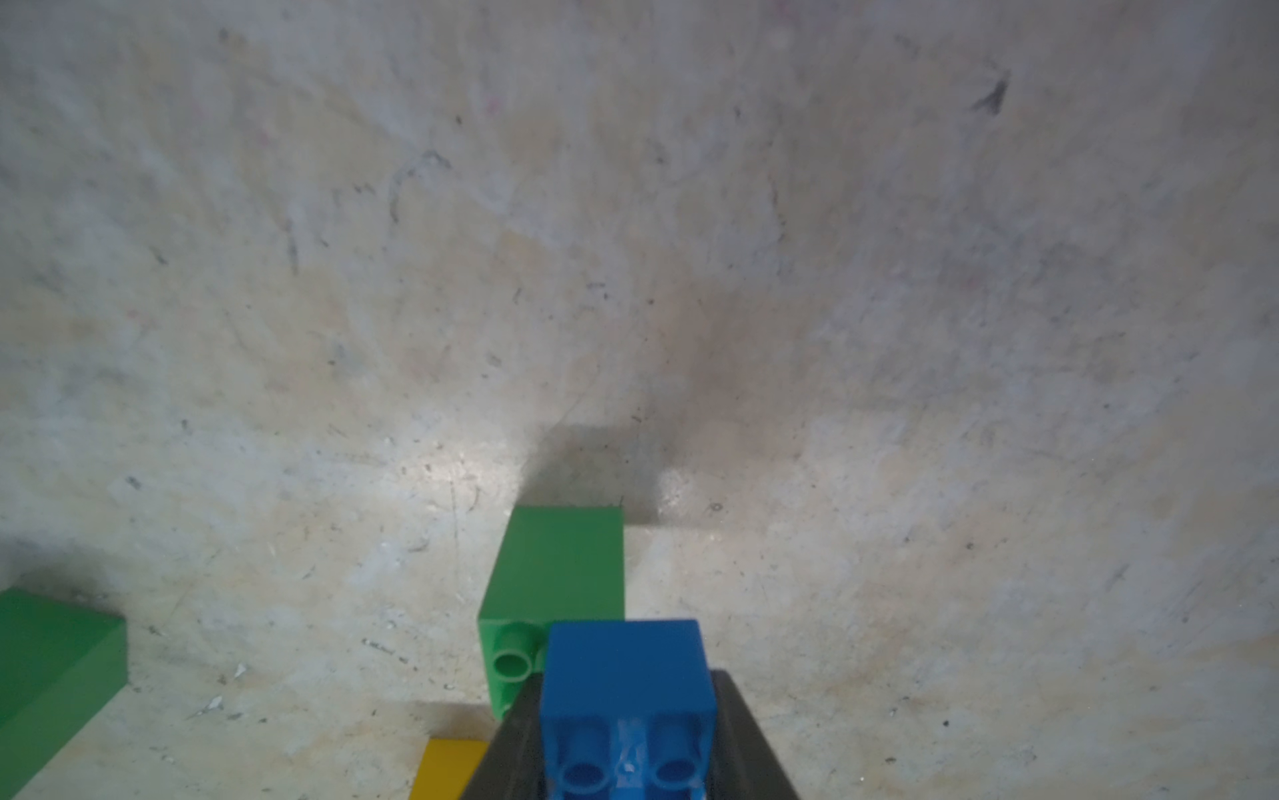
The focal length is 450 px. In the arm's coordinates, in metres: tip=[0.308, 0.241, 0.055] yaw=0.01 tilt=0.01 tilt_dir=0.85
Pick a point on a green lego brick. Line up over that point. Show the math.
Green lego brick: at (557, 579)
Spot straight below the gripper: (635, 680)
Error right in the picture ≈ -0.019 m
Error up in the picture ≈ 0.009 m
Picture right, in the arm's axes = (cos(yaw), sin(yaw)) = (cos(0.01), sin(0.01)) = (1.000, 0.010)
Picture up, in the arm's axes = (-sin(yaw), cos(yaw)) = (-0.010, 1.000)
Move = error right * picture right + error up * picture up = -0.019 * (1.000, 0.010) + 0.009 * (-0.010, 1.000) = (-0.019, 0.009) m
Goal = tip + move = (0.308, 0.241) + (-0.019, 0.009) = (0.289, 0.250) m
Length of the move = sqrt((-0.019)^2 + 0.009^2) = 0.021 m
Lined up before the move (within 0.02 m)? 0.021 >= 0.02, so no
